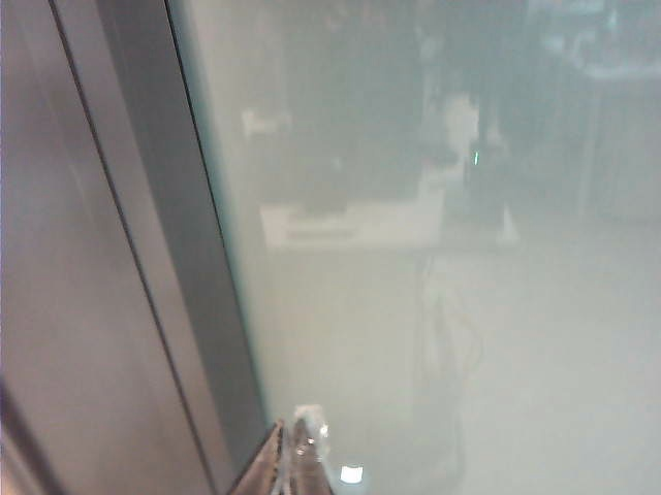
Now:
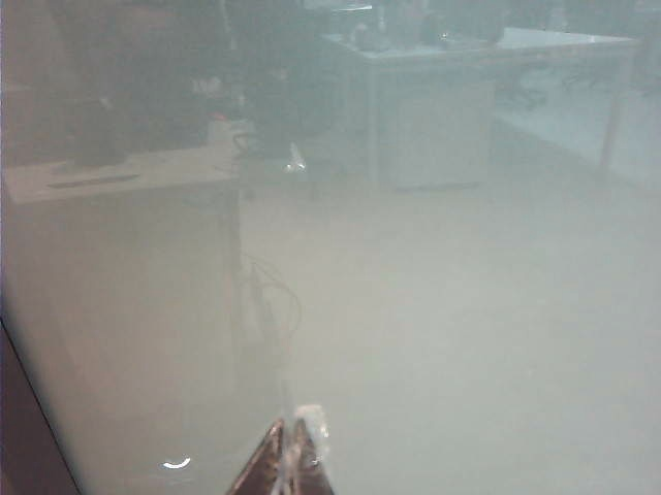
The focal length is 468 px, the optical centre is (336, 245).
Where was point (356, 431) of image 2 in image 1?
out of view
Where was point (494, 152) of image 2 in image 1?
out of view
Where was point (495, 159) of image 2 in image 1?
out of view
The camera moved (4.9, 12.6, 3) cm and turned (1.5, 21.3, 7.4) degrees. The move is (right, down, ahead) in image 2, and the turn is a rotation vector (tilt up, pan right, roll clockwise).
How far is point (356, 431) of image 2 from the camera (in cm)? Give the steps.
In image 1: out of view, so can't triangulate
Depth ≈ 33.6 cm
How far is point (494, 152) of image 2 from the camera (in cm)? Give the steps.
In image 1: out of view, so can't triangulate
Depth ≈ 23.9 cm
